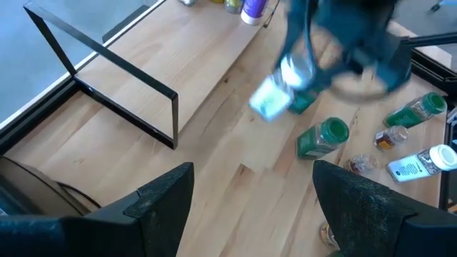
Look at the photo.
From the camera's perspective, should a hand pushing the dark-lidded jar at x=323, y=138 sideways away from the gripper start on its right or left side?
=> Left.
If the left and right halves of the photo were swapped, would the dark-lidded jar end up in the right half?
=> No.
